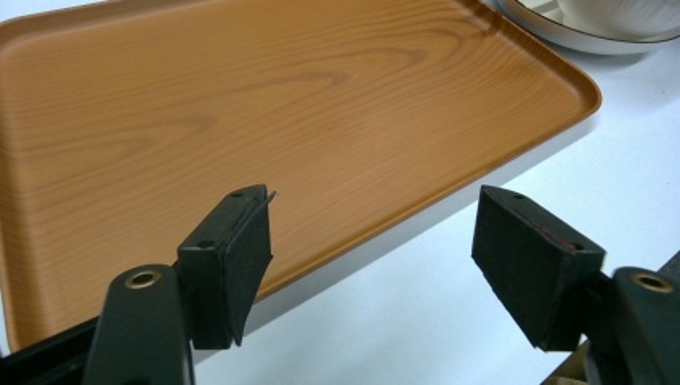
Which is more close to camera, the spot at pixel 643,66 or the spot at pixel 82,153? The spot at pixel 82,153
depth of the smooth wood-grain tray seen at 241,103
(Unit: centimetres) About 23.5 cm
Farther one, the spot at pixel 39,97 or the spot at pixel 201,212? The spot at pixel 39,97
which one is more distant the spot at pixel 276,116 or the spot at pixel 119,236 The spot at pixel 276,116
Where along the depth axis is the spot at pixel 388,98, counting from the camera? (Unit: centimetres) About 25.1 cm
